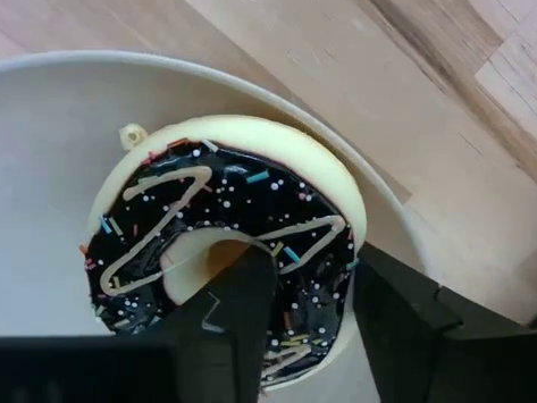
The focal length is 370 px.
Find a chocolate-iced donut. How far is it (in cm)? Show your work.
Pixel: (227, 177)
Endpoints: (99, 194), (348, 280)
Apparent span = √((348 - 99)² + (280 - 194)²) = 263 px
True span ≈ 6.7 cm
Distance = focal length × true span / apparent span = 370 × 6.7 / 263 = 9.4 cm
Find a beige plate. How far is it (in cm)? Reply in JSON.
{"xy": [25, 117], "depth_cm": 10.1}
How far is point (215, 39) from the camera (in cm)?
11.9
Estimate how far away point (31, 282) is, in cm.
13.1
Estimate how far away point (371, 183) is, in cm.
12.7
